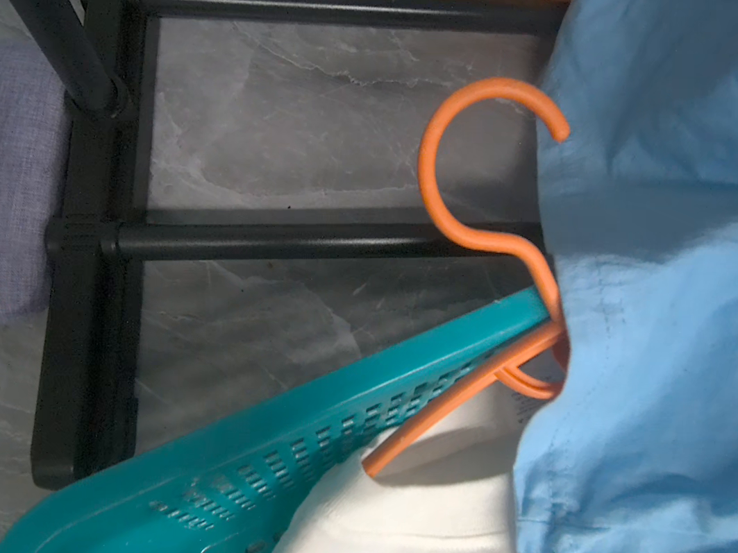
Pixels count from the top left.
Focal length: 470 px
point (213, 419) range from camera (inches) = 9.8
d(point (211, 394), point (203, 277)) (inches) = 2.6
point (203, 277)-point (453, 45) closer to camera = point (203, 277)
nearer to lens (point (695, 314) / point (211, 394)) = point (695, 314)
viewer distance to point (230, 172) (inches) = 11.8
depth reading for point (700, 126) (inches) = 8.7
